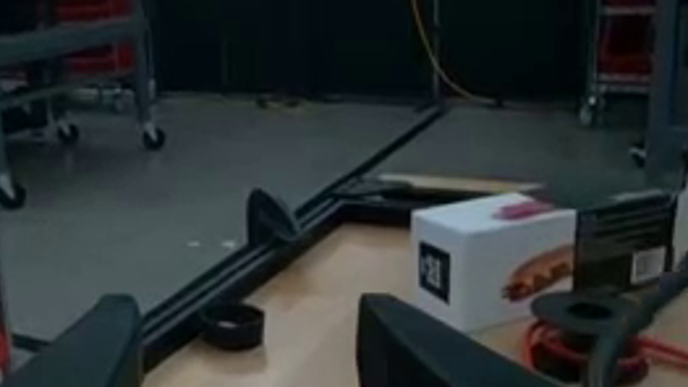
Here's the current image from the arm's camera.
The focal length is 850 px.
the surface at 286,108 / the surface at 11,53 distance	1.9 meters
the surface at 404,320 depth (from camera)	0.1 meters
camera-to-surface at 53,239 distance	2.9 meters
